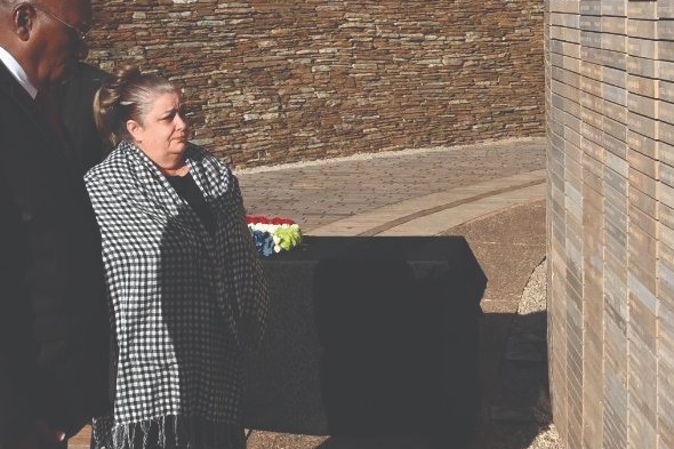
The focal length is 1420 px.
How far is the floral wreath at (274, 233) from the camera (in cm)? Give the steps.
Edge pixels: (250, 235), (302, 235)
True size ~ 23.3 cm
Size in the image = 302 - 250 = 52 px
Depth = focal length * true size / size in the image = 1420 * 23.3 / 52 = 636.3 cm
